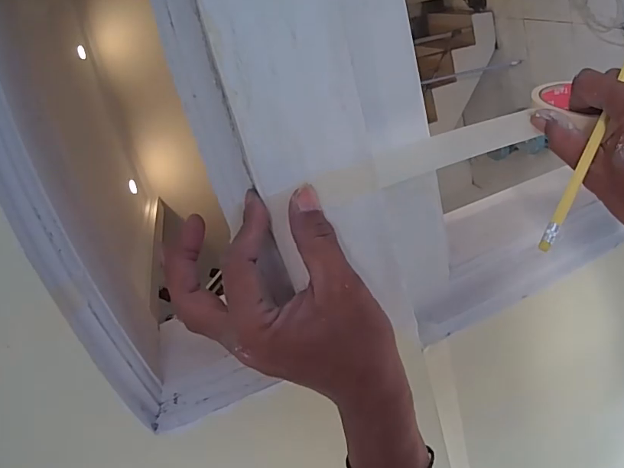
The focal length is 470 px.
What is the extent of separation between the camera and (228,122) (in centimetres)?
26.3

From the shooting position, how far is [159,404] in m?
0.330

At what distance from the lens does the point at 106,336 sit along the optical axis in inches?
11.57

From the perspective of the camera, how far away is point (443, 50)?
324.6cm

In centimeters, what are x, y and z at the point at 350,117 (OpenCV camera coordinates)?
(2.1, -6.9, 27.2)

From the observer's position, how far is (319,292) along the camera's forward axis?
259 millimetres

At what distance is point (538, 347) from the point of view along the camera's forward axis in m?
0.409

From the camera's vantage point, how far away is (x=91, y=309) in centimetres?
28.5

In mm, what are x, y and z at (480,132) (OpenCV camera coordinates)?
(110, -70, 296)

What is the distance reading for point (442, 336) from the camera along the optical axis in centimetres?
36.3

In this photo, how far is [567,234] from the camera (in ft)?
1.250
